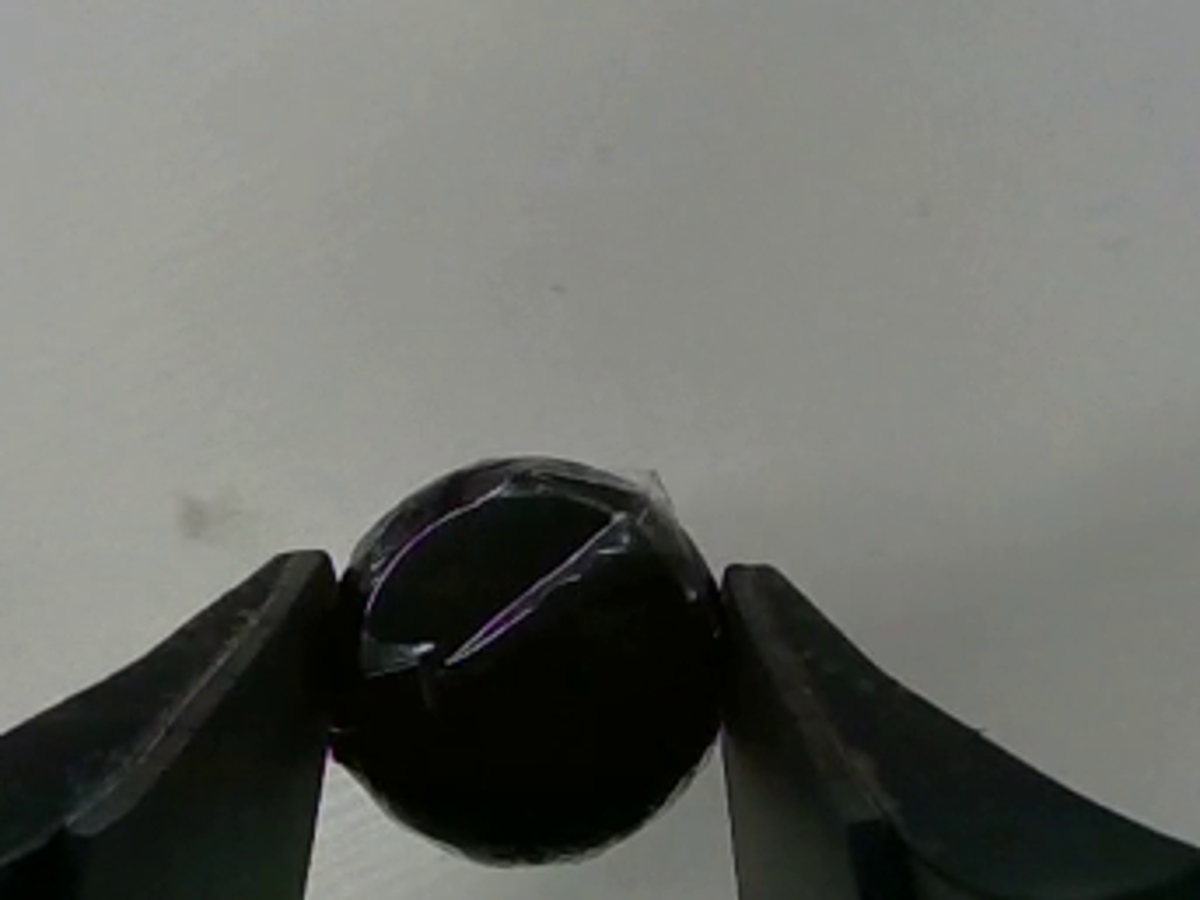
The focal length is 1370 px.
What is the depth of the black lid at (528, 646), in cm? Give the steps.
True size: about 4.1 cm
Edge pixels: (528, 460), (528, 863)
Size in the image = 863 - 460 = 403 px
Depth = focal length * true size / size in the image = 1370 * 4.1 / 403 = 13.9 cm
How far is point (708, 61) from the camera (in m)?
0.371
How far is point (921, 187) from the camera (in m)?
0.362
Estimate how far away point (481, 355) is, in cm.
35.7
